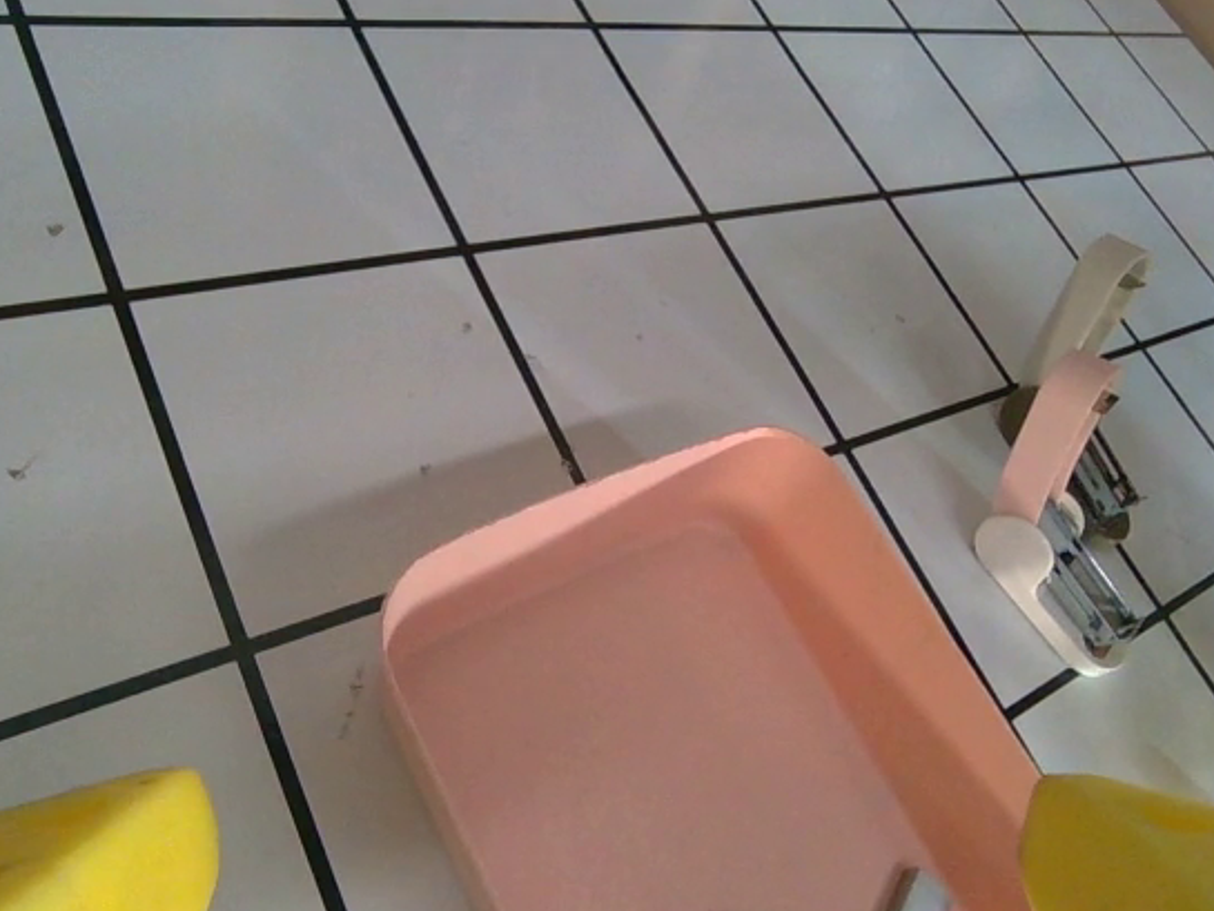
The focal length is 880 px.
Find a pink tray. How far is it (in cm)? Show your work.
Pixel: (687, 707)
Opposite edges: (476, 897), (978, 688)
Size in the image = √((978 - 476)² + (897 - 688)²) = 544 px
Actual size ≈ 13.0 cm
Depth = focal length × actual size / size in the image = 880 × 13.0 / 544 = 21.0 cm
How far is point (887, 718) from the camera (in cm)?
24.1
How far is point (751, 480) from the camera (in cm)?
24.8
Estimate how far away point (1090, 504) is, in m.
0.32
